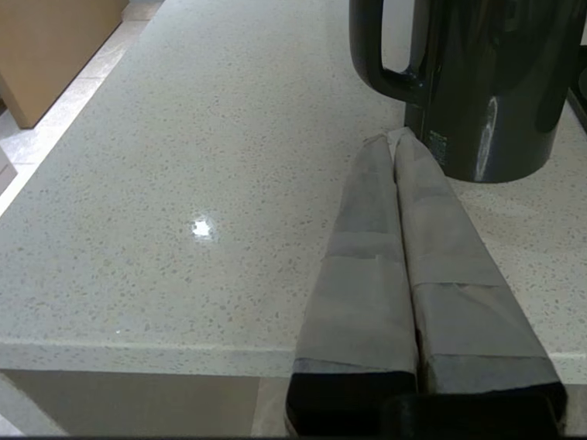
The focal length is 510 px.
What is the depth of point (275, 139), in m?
0.52
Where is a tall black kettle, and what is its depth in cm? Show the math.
Pixel: (499, 34)
Edges: (349, 39), (581, 39)
Apparent size = 581 - 349 = 232 px
Real size ≈ 17.2 cm
Distance = focal length · real size / apparent size = 510 · 17.2 / 232 = 37.8 cm
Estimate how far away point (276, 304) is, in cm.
36.9
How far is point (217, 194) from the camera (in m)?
0.46
